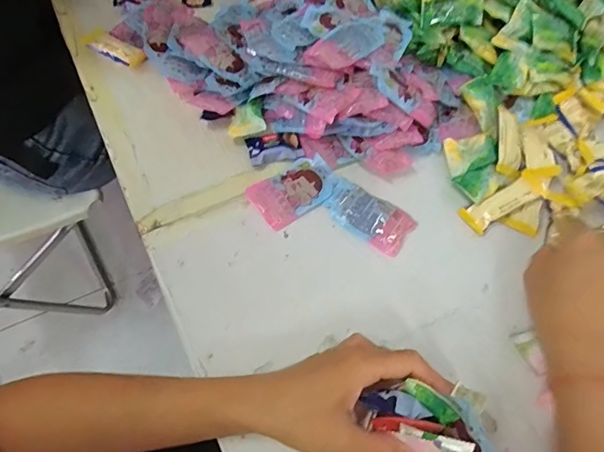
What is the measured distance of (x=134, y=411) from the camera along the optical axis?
1.048 ft

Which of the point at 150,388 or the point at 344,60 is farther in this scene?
the point at 344,60

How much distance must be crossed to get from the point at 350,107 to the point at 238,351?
9.84 inches

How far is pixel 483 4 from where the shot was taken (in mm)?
513

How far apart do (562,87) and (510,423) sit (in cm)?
36.1

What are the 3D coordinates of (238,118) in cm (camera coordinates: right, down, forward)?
(-6.7, -11.4, 48.1)

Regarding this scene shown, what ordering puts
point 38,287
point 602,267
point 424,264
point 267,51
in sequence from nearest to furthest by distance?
1. point 602,267
2. point 424,264
3. point 267,51
4. point 38,287

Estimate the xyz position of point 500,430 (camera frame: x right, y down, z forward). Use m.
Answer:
(0.157, 0.162, 0.359)

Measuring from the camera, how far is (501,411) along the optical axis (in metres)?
0.368

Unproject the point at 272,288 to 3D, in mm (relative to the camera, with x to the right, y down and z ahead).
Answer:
(-26, 57, 413)

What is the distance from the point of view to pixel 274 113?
1.589ft

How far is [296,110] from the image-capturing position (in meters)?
0.465

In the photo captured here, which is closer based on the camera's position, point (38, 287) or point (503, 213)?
point (503, 213)

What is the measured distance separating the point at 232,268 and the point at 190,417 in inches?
5.58

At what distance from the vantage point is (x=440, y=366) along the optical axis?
38.1 centimetres

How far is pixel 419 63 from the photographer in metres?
0.512

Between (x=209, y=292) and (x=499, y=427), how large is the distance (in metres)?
0.265

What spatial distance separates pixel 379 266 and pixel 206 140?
224mm

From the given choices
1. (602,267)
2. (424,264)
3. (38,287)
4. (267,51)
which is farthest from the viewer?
(38,287)

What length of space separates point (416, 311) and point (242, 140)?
0.803 feet

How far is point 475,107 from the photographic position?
0.496 meters

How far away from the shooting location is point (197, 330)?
386 mm

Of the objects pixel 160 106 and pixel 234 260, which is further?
pixel 160 106
